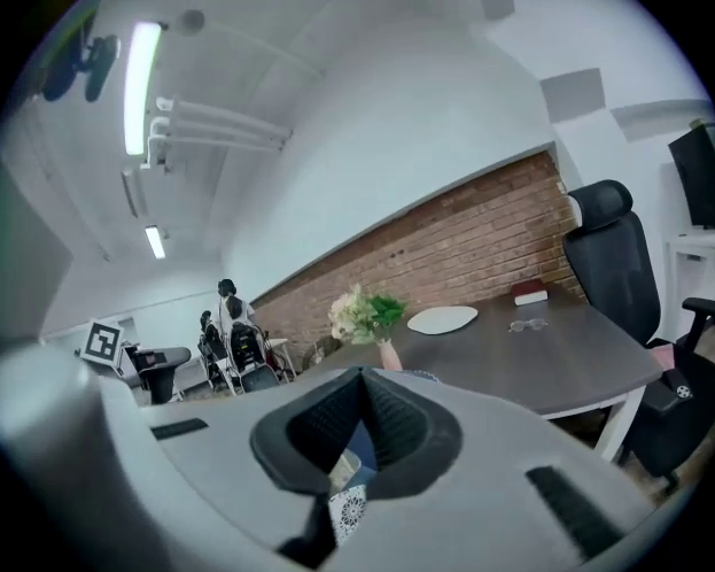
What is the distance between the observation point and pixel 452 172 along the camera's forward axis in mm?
812

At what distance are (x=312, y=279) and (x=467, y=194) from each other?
61.03 inches

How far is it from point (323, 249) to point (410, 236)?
82.1 centimetres

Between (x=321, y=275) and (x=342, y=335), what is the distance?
1.223 m

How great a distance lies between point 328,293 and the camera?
1.700 meters

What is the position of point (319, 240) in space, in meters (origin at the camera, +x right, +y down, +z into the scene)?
(-0.354, -0.423, 1.569)

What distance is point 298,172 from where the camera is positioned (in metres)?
1.491

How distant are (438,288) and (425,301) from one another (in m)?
0.134

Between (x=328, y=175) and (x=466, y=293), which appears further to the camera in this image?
(x=328, y=175)

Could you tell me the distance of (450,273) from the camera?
3.275 ft

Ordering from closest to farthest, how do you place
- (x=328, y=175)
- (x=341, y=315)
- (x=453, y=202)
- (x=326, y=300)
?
1. (x=341, y=315)
2. (x=453, y=202)
3. (x=328, y=175)
4. (x=326, y=300)

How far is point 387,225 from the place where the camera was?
3.889 ft

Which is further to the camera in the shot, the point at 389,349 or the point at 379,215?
the point at 379,215

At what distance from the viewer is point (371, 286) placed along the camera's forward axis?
54.44 inches

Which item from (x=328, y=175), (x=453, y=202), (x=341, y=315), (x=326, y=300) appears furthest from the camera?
(x=326, y=300)

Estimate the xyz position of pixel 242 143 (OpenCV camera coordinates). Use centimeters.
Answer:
(-115.7, -143.3, 125.5)

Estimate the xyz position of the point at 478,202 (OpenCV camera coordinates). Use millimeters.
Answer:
(682, -473, 808)

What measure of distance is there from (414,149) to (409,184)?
227 mm

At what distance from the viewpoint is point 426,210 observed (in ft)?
3.280

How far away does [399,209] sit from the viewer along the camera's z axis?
3.482ft

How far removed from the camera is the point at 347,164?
3.868 ft

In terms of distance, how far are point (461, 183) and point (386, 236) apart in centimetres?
60.0

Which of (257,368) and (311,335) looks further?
(311,335)
